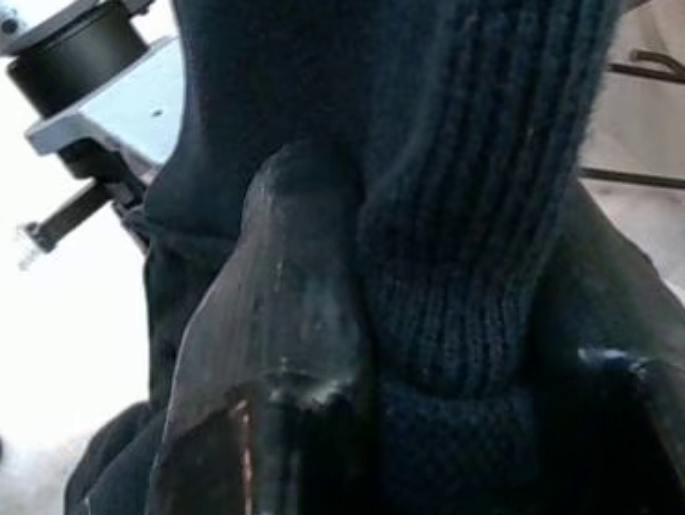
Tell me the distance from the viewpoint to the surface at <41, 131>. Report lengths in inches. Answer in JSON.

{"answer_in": 9.0}

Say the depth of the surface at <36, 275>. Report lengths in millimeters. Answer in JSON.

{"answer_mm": 925}

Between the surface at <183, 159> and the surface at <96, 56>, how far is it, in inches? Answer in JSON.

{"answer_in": 4.8}

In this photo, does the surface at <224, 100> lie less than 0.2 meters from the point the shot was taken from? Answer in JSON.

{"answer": true}

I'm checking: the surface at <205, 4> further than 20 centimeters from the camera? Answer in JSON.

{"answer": false}

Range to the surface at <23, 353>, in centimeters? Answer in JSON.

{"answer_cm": 87.1}

